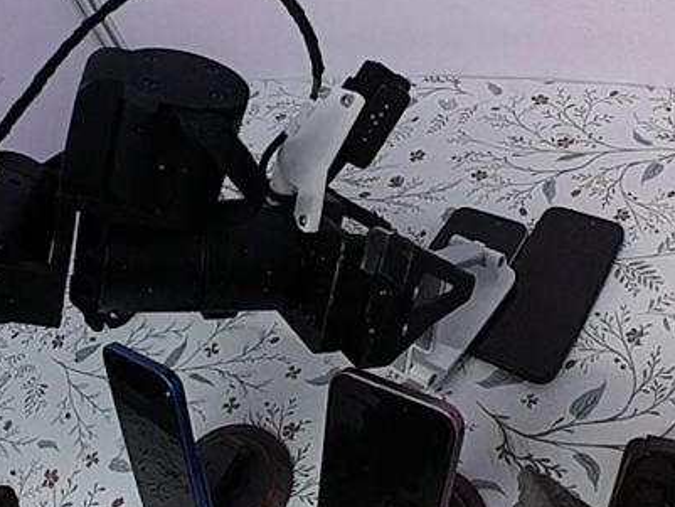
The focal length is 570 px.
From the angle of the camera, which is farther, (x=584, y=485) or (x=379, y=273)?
(x=584, y=485)

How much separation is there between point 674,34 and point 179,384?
52.7 cm

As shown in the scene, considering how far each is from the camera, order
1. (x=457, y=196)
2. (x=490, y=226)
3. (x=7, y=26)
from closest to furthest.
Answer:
(x=490, y=226), (x=457, y=196), (x=7, y=26)

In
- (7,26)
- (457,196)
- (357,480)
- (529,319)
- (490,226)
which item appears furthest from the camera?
(7,26)

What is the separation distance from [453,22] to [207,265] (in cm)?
45.3

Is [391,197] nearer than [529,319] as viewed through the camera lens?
No

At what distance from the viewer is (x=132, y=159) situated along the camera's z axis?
0.213 metres

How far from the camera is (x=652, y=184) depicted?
43.8 cm

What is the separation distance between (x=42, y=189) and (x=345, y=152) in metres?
0.151

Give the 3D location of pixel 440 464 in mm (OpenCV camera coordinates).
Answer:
(46, 92, 238)

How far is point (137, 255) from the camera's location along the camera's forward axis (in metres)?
0.243

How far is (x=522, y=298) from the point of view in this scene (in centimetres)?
40.3

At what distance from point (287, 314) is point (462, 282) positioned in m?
0.100

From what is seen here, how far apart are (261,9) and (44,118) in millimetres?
384

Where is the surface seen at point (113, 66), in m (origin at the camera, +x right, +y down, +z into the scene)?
(-0.089, -0.075, 0.209)

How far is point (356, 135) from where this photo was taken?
28.7 centimetres

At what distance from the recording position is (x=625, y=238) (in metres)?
0.414

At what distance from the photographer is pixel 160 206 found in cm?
22.7

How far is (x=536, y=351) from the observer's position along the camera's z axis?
1.225 ft

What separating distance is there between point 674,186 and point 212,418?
1.385 ft

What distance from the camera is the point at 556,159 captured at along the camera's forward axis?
0.495 meters

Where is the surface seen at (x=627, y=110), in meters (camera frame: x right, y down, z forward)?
(0.288, -0.135, 0.507)

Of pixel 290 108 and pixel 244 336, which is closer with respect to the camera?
pixel 244 336
